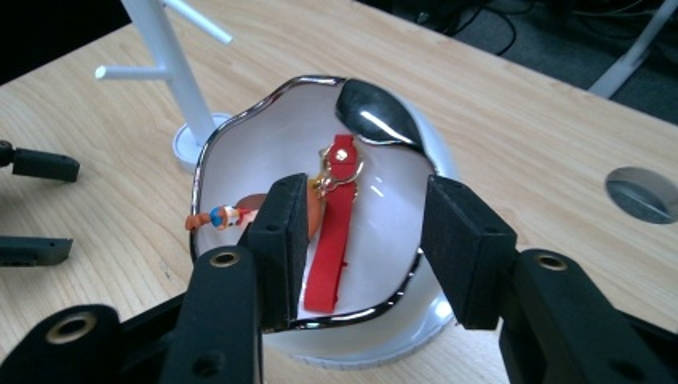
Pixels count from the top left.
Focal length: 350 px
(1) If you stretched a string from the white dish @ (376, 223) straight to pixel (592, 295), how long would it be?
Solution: 0.146 metres
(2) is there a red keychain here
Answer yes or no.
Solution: Yes
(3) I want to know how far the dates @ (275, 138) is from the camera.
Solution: Not in view
